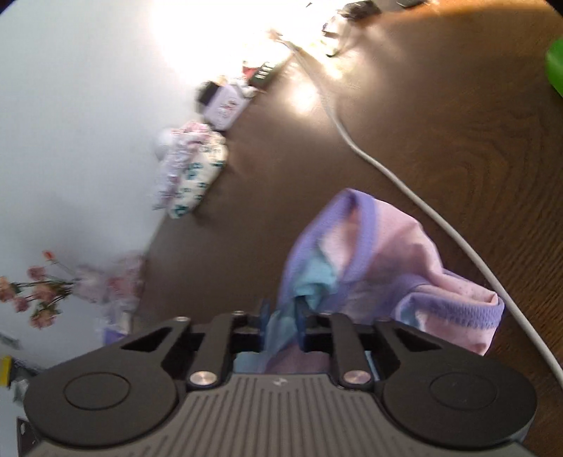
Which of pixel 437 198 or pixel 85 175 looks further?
pixel 85 175

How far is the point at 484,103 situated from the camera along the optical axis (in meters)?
0.12

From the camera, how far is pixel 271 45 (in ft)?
1.40

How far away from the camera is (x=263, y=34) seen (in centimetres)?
43.6

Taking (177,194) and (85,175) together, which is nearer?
(177,194)

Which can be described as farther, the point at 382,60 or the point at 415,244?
the point at 382,60

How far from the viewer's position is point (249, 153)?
0.37 m

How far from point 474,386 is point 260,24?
63.8cm

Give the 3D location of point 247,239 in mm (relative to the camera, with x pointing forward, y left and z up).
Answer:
(286, 38, 1)

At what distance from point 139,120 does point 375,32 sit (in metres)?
0.55

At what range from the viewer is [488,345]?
0.08m

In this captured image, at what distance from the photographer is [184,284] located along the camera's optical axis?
1.300 ft

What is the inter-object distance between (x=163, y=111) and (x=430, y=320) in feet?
2.14

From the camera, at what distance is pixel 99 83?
0.43 metres

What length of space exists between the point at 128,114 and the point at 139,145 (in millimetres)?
93

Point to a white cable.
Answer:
(405,186)

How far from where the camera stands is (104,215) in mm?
691

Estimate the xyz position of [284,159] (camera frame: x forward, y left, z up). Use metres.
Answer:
(0.284, -0.003, 0.090)
